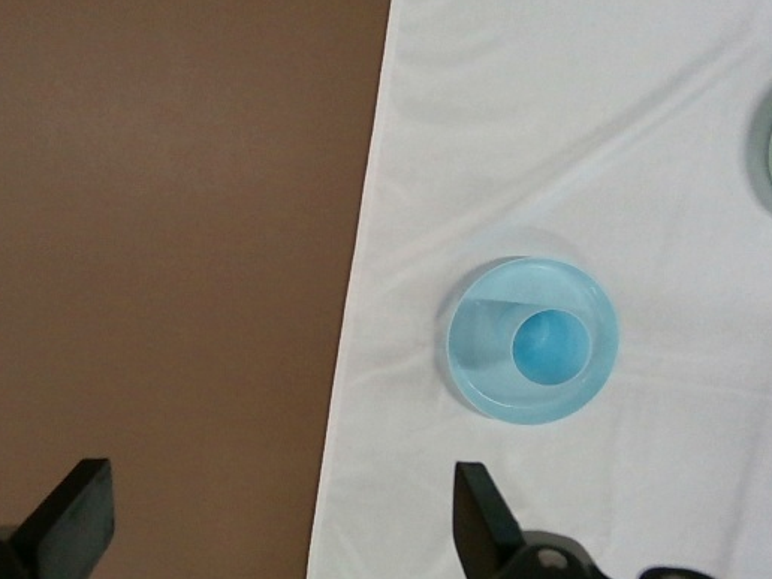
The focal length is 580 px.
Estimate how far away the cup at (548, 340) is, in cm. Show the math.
Actual size: about 18.4 cm
Edge pixels: (449, 340), (617, 340)
Size in the image = 617 - 449 = 168 px
Depth = focal length * actual size / size in the image = 580 * 18.4 / 168 = 63.5 cm
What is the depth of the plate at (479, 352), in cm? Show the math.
Actual size: about 19.1 cm
Edge pixels: (445, 341), (618, 341)
Size in the image = 618 - 445 = 173 px
Depth = focal length * actual size / size in the image = 580 * 19.1 / 173 = 64.0 cm
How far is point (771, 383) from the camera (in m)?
0.641
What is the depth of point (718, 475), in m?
0.655
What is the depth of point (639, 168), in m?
0.613
